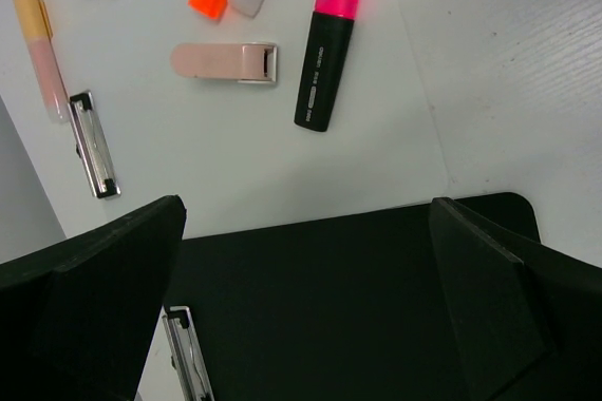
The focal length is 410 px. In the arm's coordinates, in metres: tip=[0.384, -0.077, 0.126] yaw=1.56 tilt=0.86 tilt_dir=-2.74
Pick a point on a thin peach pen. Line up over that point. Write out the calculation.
Thin peach pen: pixel (44, 54)
Going straight down, the gripper lands at: (395, 163)
Error right in the picture ≈ -0.318 m
Error up in the picture ≈ 0.086 m
Picture right, in the arm's axes = (cos(yaw), sin(yaw)) = (cos(1.56), sin(1.56)) = (0.011, 1.000)
Picture up, in the arm's axes = (-sin(yaw), cos(yaw)) = (-1.000, 0.011)
Move = error right * picture right + error up * picture up = -0.318 * (0.011, 1.000) + 0.086 * (-1.000, 0.011) = (-0.089, -0.317) m
Goal = tip + move = (0.384, -0.077) + (-0.089, -0.317) = (0.295, -0.394) m
Distance to move = sqrt((-0.089)^2 + (-0.317)^2) = 0.329 m
Lined up to begin with (within 0.02 m)? 0.329 >= 0.02, so no
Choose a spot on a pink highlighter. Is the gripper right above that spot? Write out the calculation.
Pink highlighter: pixel (328, 43)
Going straight down, the gripper lands at: (395, 163)
Error right in the picture ≈ -0.038 m
Error up in the picture ≈ 0.074 m
Picture right, in the arm's axes = (cos(yaw), sin(yaw)) = (cos(1.56), sin(1.56)) = (0.011, 1.000)
Picture up, in the arm's axes = (-sin(yaw), cos(yaw)) = (-1.000, 0.011)
Move = error right * picture right + error up * picture up = -0.038 * (0.011, 1.000) + 0.074 * (-1.000, 0.011) = (-0.074, -0.037) m
Goal = tip + move = (0.384, -0.077) + (-0.074, -0.037) = (0.310, -0.114) m
Distance to move = sqrt((-0.074)^2 + (-0.037)^2) = 0.083 m
Lined up (within 0.02 m)? 0.083 >= 0.02, so no
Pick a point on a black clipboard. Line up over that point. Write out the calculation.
Black clipboard: pixel (330, 324)
Going straight down, the gripper lands at: (395, 163)
Error right in the picture ≈ -0.047 m
Error up in the picture ≈ -0.120 m
Picture right, in the arm's axes = (cos(yaw), sin(yaw)) = (cos(1.56), sin(1.56)) = (0.011, 1.000)
Picture up, in the arm's axes = (-sin(yaw), cos(yaw)) = (-1.000, 0.011)
Move = error right * picture right + error up * picture up = -0.047 * (0.011, 1.000) + (-0.120) * (-1.000, 0.011) = (0.119, -0.048) m
Goal = tip + move = (0.384, -0.077) + (0.119, -0.048) = (0.503, -0.125) m
Distance to move = sqrt(0.119^2 + (-0.048)^2) = 0.128 m
Lined up to begin with (within 0.02 m)? 0.128 >= 0.02, so no
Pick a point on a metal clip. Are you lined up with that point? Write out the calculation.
Metal clip: pixel (93, 144)
Going straight down, the gripper lands at: (395, 163)
Error right in the picture ≈ -0.276 m
Error up in the picture ≈ 0.004 m
Picture right, in the arm's axes = (cos(yaw), sin(yaw)) = (cos(1.56), sin(1.56)) = (0.011, 1.000)
Picture up, in the arm's axes = (-sin(yaw), cos(yaw)) = (-1.000, 0.011)
Move = error right * picture right + error up * picture up = -0.276 * (0.011, 1.000) + 0.004 * (-1.000, 0.011) = (-0.007, -0.276) m
Goal = tip + move = (0.384, -0.077) + (-0.007, -0.276) = (0.377, -0.353) m
Distance to move = sqrt((-0.007)^2 + (-0.276)^2) = 0.276 m
Lined up (within 0.02 m)? 0.276 >= 0.02, so no
